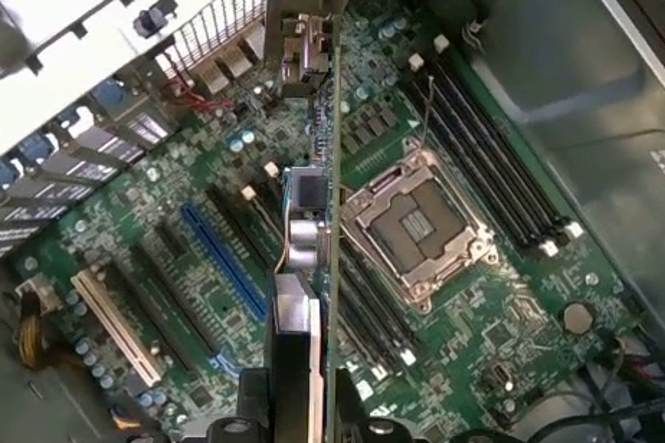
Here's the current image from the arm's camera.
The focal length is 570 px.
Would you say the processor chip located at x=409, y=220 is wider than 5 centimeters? yes
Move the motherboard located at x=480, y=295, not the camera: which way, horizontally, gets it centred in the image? left
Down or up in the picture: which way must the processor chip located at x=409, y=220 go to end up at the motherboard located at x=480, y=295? down
